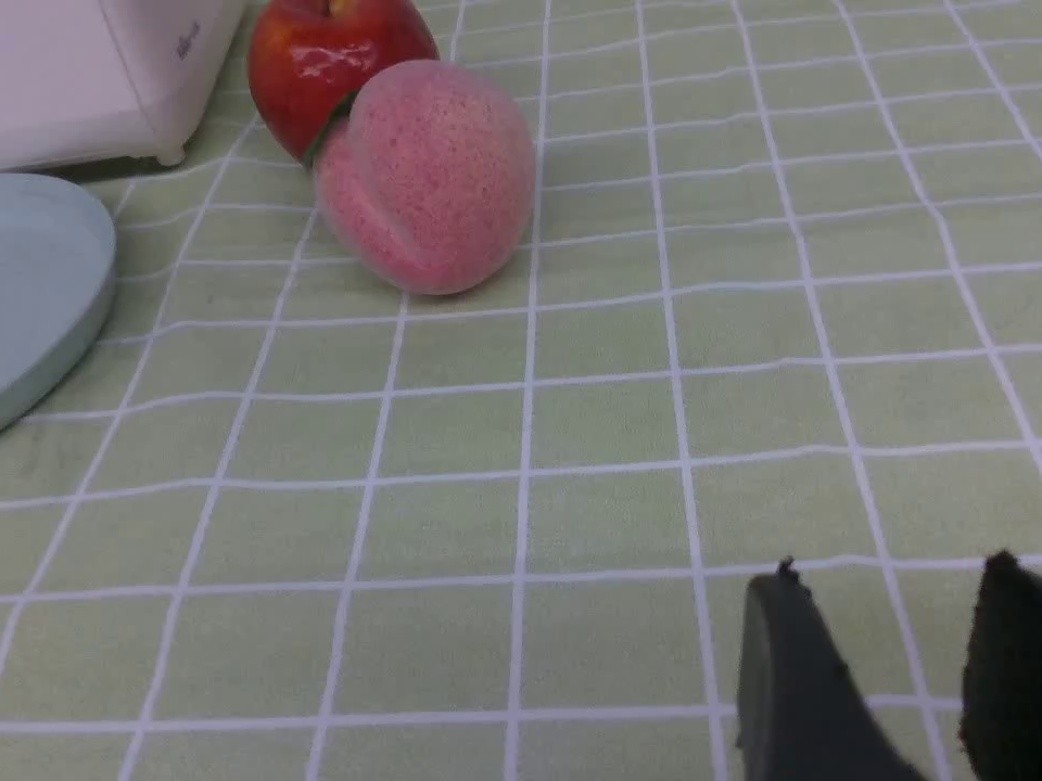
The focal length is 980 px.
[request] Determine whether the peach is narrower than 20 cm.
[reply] Yes
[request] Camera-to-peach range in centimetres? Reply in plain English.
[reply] Depth: 32.2 cm.
